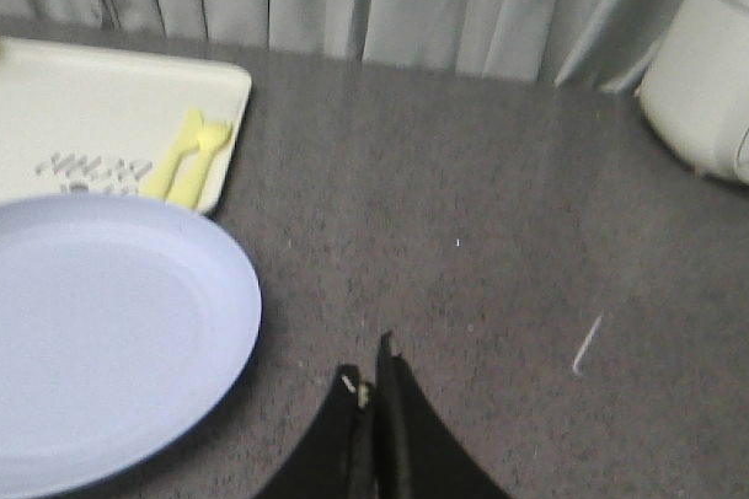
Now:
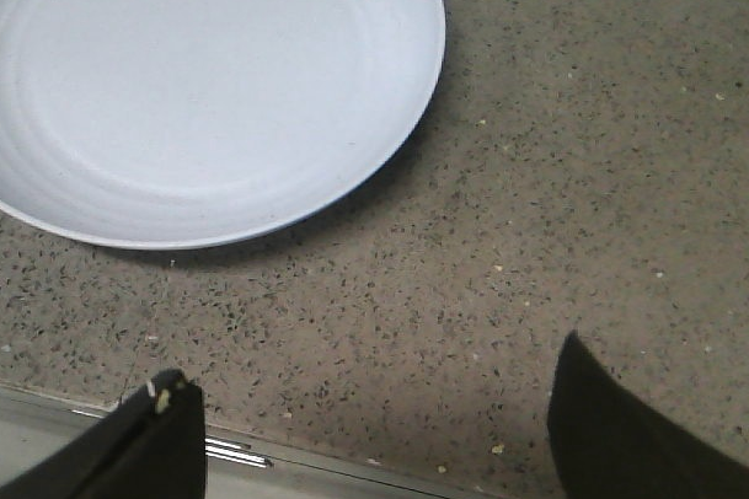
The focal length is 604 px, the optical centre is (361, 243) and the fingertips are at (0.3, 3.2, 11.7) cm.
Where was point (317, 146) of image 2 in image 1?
[165, 398]
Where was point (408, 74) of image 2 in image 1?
[238, 334]
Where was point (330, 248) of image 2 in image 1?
[176, 482]
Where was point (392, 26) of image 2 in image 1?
[225, 302]
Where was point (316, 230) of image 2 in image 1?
[164, 468]
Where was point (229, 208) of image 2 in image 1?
[85, 459]
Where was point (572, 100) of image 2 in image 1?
[366, 340]
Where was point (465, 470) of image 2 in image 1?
out of view
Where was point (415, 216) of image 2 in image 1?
[248, 444]
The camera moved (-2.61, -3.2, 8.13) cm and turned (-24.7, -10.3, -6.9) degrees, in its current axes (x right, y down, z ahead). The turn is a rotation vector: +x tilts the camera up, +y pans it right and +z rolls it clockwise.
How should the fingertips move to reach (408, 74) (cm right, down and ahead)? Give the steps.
Match in image 1: (238, 334)
Lens distortion: small
With the camera's turn undone = (238, 334) rotated by (24.7, 10.3, 6.9) degrees = (353, 60)
Parallax in x = 353 − 408 = -55 px
Pixels from centre = 353 − 361 = -8 px
Depth = (focal length × move right − pixels from centre × move ahead) / parallax = (604 × (-2.61) − (-8) × 8.13) / (-55) = (-1576.44 − (-65.04)) / (-55) = -1511.4 / (-55) = 27.5 cm
Right of the camera = (x − centre x) × depth / focal length = (408 − 361) × 27.5 / 604 = 2.1 cm
Down from the camera = (y − centre y) × depth / focal length = (74 − 243) × 27.5 / 604 = -7.7 cm
From the fingertips = (right, down, depth) − fingertips = (2.1, -7.7, 27.5) − (0.3, 3.2, 11.7) = (1.8, -10.9, 15.8) cm
Would closing now pinch that exact spot? no
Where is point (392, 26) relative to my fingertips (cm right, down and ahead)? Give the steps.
Match in image 1: (225, 302)
Lens distortion: small
With the camera's turn undone = (225, 302) rotated by (24.7, 10.3, 6.9) degrees = (343, 24)
Parallax in x = 343 − 392 = -49 px
Pixels from centre = 343 − 361 = -18 px
Depth = (focal length × move right − pixels from centre × move ahead) / parallax = (604 × (-2.61) − (-18) × 8.13) / (-49) = (-1576.44 − (-146.34)) / (-49) = -1430.1 / (-49) = 29.2 cm
Right of the camera = (x − centre x) × depth / focal length = (392 − 361) × 29.2 / 604 = 1.5 cm
Down from the camera = (y − centre y) × depth / focal length = (26 − 243) × 29.2 / 604 = -10.5 cm
From the fingertips = (right, down, depth) − fingertips = (1.5, -10.5, 29.2) − (0.3, 3.2, 11.7) = (1.2, -13.7, 17.5) cm
Would closing now pinch that exact spot? no
